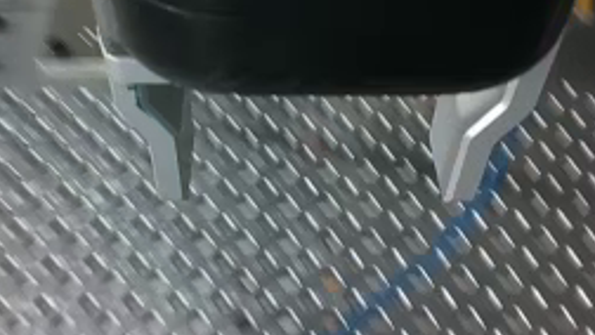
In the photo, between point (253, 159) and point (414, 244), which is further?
point (253, 159)

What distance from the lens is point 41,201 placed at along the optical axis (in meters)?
0.351

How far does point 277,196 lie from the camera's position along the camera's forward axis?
1.169 ft

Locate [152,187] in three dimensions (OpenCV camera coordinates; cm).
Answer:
(-7.3, 1.0, 35.7)

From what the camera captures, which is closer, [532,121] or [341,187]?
[341,187]

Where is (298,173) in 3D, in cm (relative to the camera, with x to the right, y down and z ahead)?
(0.1, 0.3, 36.4)

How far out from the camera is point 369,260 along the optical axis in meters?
0.340

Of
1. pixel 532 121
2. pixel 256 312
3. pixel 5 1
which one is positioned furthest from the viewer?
pixel 5 1

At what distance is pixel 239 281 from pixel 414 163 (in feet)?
0.354

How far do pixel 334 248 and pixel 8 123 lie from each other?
0.604 ft

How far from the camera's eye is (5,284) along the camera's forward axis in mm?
330

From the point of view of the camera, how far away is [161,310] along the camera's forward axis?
32.5 centimetres

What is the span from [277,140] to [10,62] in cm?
16.0

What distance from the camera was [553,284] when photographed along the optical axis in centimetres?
33.7

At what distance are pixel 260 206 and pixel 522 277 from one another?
0.126 metres

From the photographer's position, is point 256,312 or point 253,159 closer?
point 256,312

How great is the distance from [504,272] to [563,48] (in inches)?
5.73

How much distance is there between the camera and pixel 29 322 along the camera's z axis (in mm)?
321

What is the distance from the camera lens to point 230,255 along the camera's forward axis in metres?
0.339

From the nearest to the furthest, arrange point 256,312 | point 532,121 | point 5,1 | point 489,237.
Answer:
point 256,312
point 489,237
point 532,121
point 5,1

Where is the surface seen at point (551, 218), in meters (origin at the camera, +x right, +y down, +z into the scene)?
(0.121, 0.024, 0.354)

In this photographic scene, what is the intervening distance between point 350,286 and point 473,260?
0.194 feet

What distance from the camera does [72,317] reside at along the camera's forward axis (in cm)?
32.2
